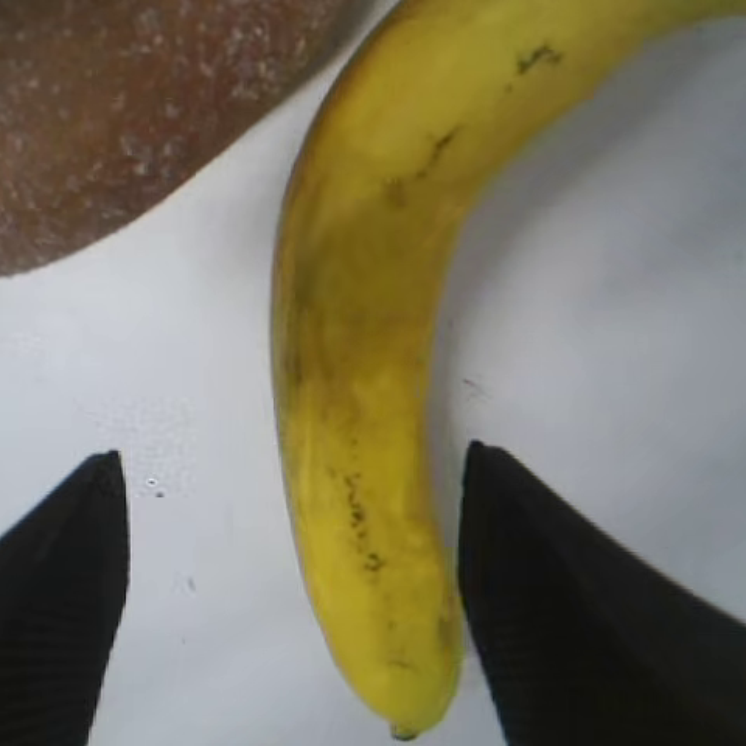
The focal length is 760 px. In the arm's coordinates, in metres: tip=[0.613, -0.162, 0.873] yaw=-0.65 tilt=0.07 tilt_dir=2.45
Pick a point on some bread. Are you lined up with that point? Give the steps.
Bread: at (76, 109)
Spot straight below the gripper: (300, 396)
Gap right in the image ≈ -0.033 m
Gap up in the image ≈ 0.058 m
Image right, in the arm's axes = (cos(yaw), sin(yaw)) = (cos(-0.65), sin(-0.65)) = (0.796, -0.605)
Image up, in the arm's axes = (-sin(yaw), cos(yaw)) = (0.605, 0.796)
Move = gap right × image right + gap up × image up = -0.033 × (0.796, -0.605) + 0.058 × (0.605, 0.796) = (0.009, 0.066) m
Goal = tip + move = (0.613, -0.162) + (0.009, 0.066) = (0.622, -0.096) m
Distance to move = √(0.009² + 0.066²) = 0.067 m
Lined up (within 0.02 m)? 0.067 ≥ 0.02, so no
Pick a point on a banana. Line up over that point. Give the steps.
Banana: at (367, 311)
Spot straight below the gripper: (300, 396)
Gap right in the image ≈ 0.013 m
Gap up in the image ≈ 0.019 m
Image right, in the arm's axes = (cos(yaw), sin(yaw)) = (cos(-0.65), sin(-0.65)) = (0.796, -0.605)
Image up, in the arm's axes = (-sin(yaw), cos(yaw)) = (0.605, 0.796)
Move = gap right × image right + gap up × image up = 0.013 × (0.796, -0.605) + 0.019 × (0.605, 0.796) = (0.022, 0.007) m
Goal = tip + move = (0.613, -0.162) + (0.022, 0.007) = (0.635, -0.155) m
Distance to move = √(0.022² + 0.007²) = 0.023 m
Lined up already (within 0.02 m)? 0.023 ≥ 0.02, so no
